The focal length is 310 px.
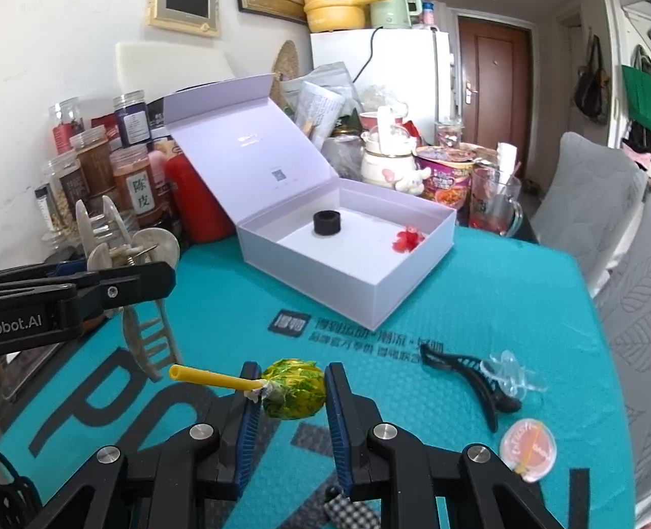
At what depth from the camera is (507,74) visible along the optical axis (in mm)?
2730

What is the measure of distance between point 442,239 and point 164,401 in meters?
0.379

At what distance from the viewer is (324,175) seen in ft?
1.707

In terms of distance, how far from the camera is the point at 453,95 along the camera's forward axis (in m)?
1.001

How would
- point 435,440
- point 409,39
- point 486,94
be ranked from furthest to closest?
point 486,94 > point 409,39 > point 435,440

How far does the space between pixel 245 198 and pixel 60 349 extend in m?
0.339

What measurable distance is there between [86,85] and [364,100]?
2.211ft

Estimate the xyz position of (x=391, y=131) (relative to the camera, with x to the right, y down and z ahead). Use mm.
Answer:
(106, -209, 456)

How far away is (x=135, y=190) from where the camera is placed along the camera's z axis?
0.374 meters

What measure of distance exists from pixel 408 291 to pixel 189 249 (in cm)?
35.0

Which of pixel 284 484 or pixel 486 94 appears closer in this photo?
pixel 284 484

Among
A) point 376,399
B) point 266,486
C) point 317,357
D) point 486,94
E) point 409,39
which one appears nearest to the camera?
point 266,486

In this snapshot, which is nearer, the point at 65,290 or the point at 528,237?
the point at 65,290

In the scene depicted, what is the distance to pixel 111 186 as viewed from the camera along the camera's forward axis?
373mm

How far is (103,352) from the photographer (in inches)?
11.41

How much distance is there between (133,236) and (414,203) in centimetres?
40.2

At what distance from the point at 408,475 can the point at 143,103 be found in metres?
0.573

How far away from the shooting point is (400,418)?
22.8 centimetres

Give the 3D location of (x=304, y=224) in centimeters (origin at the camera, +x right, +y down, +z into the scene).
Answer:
(-3.4, -6.5, 50.8)

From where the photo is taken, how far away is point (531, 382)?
219mm

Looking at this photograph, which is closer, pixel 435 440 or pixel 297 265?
pixel 435 440

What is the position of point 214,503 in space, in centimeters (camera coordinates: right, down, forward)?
(-7.6, 17.1, 16.5)

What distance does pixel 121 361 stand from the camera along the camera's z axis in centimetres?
28.0
